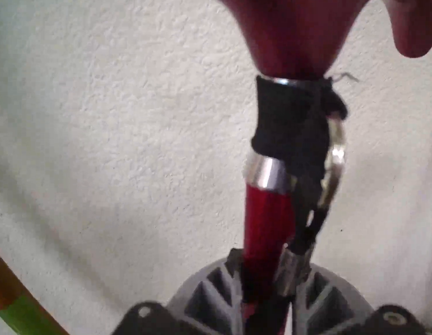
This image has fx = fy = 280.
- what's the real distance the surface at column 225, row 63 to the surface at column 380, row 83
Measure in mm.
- 142 mm
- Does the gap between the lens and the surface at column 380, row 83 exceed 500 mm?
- No
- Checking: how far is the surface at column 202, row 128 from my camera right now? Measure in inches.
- 9.3 in
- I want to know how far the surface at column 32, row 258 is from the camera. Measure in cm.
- 27.6 cm
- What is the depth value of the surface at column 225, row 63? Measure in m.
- 0.214 m
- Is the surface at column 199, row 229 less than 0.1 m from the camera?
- No
